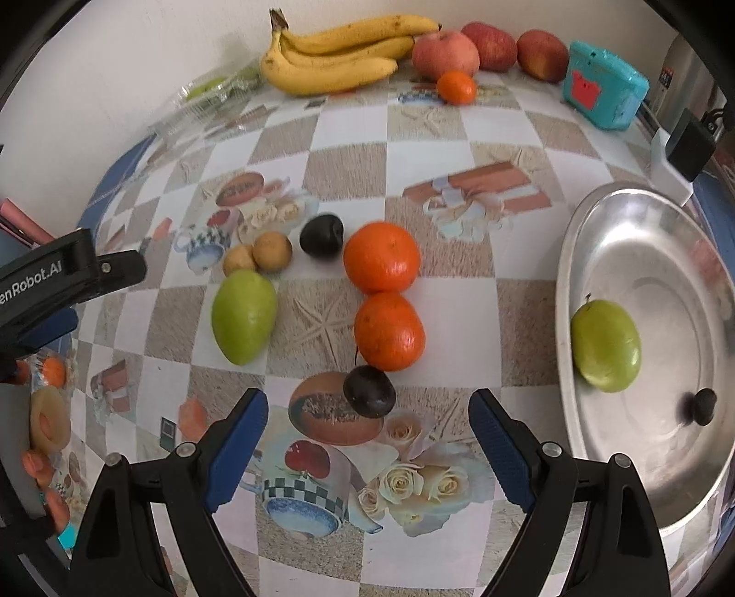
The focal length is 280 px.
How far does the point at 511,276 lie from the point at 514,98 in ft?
0.71

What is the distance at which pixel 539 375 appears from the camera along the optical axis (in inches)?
5.00

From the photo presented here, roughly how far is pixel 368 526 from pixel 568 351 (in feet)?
0.43

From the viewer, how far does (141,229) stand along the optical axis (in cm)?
23.9

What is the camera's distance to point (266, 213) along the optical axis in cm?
19.7

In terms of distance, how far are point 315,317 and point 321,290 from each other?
1.7cm

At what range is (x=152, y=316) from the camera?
0.19m

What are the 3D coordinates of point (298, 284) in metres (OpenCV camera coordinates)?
(-0.042, -0.020, 0.171)

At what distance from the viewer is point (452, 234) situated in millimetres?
161

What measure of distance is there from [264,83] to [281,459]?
0.48 meters

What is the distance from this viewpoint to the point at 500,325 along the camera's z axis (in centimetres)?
13.9

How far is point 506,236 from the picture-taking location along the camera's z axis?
0.15m

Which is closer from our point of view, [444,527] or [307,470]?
[444,527]

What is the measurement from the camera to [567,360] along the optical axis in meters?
0.10

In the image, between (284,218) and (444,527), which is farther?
(284,218)

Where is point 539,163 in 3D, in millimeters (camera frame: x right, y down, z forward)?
(133, -117, 164)

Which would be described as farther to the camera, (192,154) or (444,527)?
(192,154)

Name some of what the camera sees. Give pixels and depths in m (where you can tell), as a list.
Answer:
- green fruit (245,315): 0.138 m
- back wall bananas (336,59)
- steel dish (596,239): 0.129 m
- small dark fruit (702,406)
- dark plum (370,390): 0.123 m
- teal box (603,87)
